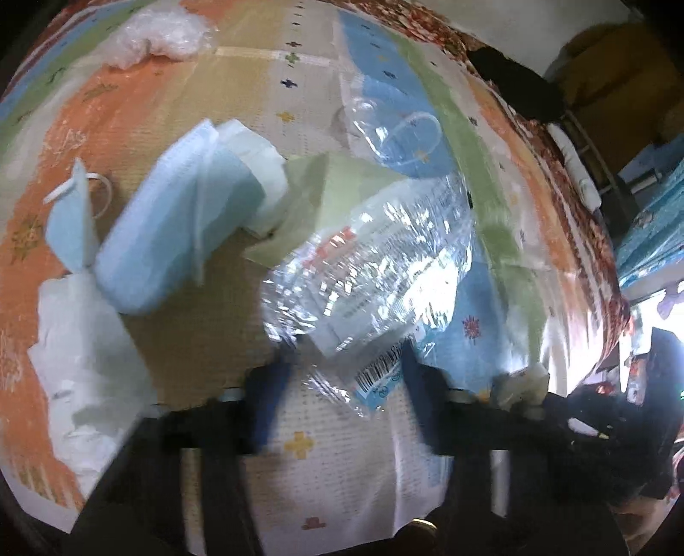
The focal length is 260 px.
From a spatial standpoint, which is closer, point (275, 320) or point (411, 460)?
point (275, 320)

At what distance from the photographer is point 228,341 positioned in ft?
0.39

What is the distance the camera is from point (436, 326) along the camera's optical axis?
138 mm

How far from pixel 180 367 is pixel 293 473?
79mm

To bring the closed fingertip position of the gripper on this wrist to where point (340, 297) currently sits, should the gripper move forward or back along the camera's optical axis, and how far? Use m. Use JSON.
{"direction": "back", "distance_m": 0.027}

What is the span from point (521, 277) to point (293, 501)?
31.7 cm

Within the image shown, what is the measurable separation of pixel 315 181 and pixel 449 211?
83 millimetres

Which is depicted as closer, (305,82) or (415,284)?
(415,284)

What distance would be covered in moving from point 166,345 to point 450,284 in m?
0.16

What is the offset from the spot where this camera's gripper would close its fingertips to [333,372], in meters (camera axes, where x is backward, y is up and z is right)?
(0.013, -0.007, -0.006)

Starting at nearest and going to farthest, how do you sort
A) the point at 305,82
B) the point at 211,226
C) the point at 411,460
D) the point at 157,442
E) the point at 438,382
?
the point at 157,442 < the point at 438,382 < the point at 211,226 < the point at 411,460 < the point at 305,82

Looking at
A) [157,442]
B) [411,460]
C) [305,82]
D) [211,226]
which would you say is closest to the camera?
[157,442]

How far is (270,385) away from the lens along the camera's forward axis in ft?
0.29

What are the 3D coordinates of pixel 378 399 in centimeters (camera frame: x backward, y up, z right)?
(-13.7, -6.6, 1.8)

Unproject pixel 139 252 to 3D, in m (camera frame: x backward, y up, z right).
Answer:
(-0.076, 0.012, -0.077)

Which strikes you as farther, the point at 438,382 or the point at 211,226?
the point at 211,226

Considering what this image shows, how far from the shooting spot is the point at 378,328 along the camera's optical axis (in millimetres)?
114

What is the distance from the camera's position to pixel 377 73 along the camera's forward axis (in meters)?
0.27

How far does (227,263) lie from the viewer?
0.13 m

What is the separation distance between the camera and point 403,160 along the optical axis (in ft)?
0.74

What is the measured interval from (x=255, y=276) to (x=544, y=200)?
565 mm

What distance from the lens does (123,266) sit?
6.9 centimetres

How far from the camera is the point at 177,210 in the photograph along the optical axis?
0.09 meters

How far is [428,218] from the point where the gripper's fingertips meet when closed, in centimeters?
8.1

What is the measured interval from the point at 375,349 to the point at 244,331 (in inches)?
2.58

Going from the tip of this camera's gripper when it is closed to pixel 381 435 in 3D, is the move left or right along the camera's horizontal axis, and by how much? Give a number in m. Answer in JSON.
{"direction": "right", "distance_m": 0.021}

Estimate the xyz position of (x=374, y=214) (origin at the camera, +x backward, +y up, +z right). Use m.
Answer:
(-0.112, 0.030, 0.013)
